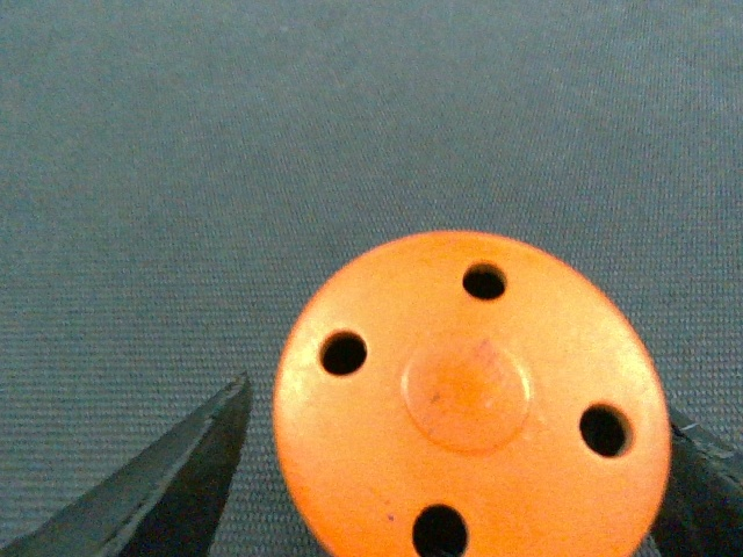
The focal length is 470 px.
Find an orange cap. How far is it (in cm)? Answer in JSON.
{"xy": [470, 400], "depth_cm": 6.9}
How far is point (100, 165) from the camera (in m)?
0.188
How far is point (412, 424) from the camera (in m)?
0.067
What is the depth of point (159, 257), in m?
0.162
